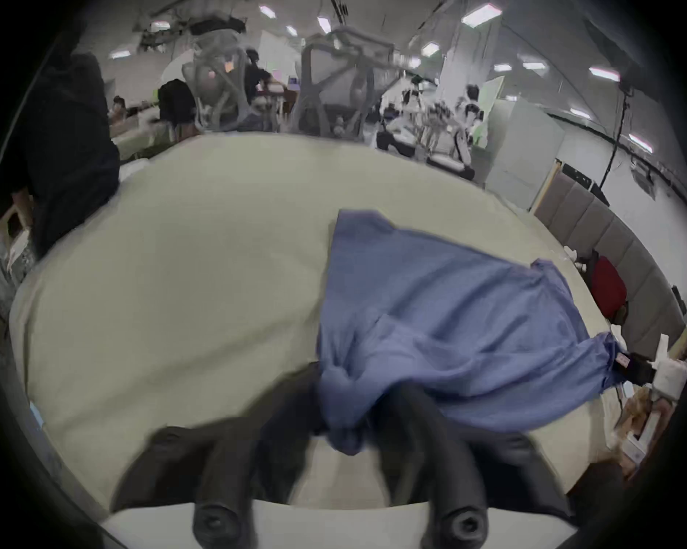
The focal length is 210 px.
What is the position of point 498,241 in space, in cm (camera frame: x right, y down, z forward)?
(39.2, -8.4, 42.8)

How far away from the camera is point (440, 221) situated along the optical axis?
417 millimetres

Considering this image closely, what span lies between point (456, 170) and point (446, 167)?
0.152 meters

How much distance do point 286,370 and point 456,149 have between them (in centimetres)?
342.7

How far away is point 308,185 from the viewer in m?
0.410

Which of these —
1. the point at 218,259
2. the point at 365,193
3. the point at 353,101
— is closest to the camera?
the point at 218,259

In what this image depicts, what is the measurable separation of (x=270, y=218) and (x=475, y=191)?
87.7 cm

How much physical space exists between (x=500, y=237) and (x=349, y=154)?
56.6 centimetres

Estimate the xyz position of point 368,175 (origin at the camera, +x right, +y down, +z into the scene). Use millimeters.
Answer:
(70, -278, 536)

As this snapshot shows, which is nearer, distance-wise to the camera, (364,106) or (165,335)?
(165,335)

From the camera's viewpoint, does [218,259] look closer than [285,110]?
Yes

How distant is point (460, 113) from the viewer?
1.905 m

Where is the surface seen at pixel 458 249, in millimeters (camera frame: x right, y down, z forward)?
(174, -38, 284)

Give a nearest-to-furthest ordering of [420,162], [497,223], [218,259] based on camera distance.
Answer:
[218,259] < [497,223] < [420,162]

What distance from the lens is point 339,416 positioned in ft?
0.253

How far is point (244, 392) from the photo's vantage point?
0.438ft

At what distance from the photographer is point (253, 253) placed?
241 millimetres

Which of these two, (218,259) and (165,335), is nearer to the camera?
(165,335)

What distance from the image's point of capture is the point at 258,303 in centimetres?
19.4

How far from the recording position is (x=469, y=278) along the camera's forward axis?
22.3 centimetres

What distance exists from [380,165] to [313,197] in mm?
390

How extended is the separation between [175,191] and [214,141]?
57.2cm

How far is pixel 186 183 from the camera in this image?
0.359m
